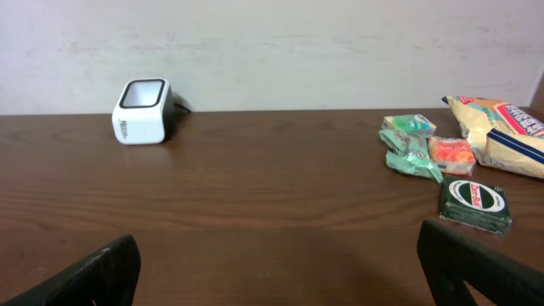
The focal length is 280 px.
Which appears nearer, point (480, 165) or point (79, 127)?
point (480, 165)

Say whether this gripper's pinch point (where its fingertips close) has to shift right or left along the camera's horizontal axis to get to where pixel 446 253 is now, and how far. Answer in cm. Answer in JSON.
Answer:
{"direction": "right", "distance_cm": 5.1}

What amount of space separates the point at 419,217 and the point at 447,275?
11.08 inches

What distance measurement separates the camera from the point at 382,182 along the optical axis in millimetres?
388

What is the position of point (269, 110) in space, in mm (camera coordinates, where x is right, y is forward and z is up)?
(1, 619, 93)

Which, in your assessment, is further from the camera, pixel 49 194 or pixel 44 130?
pixel 44 130

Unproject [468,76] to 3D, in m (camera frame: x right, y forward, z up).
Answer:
(0.420, 0.576, 0.160)

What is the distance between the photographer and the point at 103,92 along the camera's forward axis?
1.982 feet

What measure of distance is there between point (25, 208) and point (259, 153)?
0.332 meters

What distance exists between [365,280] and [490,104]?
42.4 centimetres

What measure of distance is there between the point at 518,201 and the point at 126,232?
486 mm

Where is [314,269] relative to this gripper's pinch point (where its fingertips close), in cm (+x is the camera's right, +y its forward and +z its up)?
(4.5, 17.9, -8.2)

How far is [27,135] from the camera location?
1.779ft

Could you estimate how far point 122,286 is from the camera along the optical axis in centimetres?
8.6

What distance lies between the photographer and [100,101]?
61.5cm

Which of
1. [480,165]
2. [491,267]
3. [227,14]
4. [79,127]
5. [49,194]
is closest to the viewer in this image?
[491,267]

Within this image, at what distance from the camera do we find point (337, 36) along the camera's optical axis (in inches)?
21.18

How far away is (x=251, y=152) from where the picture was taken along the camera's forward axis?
468mm

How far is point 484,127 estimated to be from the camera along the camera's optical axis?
425mm

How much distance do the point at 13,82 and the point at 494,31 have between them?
1.003m

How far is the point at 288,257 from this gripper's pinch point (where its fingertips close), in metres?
0.208

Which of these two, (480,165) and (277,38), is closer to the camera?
(480,165)

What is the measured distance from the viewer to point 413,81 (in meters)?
0.581

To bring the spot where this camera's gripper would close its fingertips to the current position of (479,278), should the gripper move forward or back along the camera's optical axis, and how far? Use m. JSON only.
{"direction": "back", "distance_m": 0.028}

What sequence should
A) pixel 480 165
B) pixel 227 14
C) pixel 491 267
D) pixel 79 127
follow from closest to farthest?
pixel 491 267 < pixel 480 165 < pixel 227 14 < pixel 79 127

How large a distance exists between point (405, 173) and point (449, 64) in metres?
0.317

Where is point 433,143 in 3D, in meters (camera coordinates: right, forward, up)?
(0.249, 0.417, 0.013)
